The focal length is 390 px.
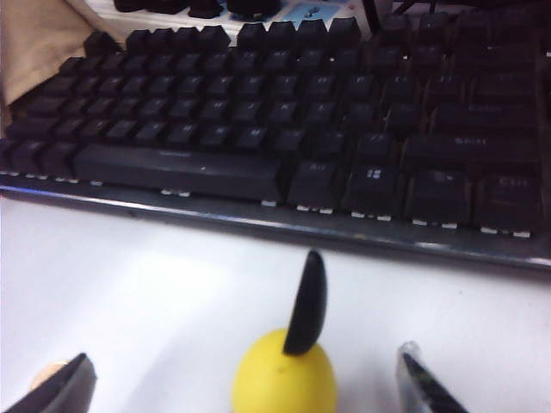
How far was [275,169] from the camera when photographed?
16.4 cm

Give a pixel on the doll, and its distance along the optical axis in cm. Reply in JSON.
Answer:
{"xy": [284, 374], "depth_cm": 9.8}

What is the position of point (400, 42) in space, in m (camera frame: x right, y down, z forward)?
(0.061, -0.083, 0.200)

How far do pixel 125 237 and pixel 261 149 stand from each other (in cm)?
8.9

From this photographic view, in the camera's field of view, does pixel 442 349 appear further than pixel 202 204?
No

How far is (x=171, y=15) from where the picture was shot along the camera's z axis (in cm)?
31.1

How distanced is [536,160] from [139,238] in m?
0.18

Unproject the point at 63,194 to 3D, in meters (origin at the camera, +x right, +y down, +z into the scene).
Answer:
(-0.116, -0.006, 0.211)

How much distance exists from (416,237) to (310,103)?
0.08 meters

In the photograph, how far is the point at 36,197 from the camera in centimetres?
22.7

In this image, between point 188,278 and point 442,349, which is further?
point 188,278

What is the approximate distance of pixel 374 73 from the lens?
0.19 metres

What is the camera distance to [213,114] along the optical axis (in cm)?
19.8

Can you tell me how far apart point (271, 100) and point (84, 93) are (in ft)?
0.41

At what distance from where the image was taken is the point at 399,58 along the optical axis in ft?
0.63

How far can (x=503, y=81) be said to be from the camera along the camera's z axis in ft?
0.55

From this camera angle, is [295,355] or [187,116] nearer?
[295,355]

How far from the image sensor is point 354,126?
17.1cm
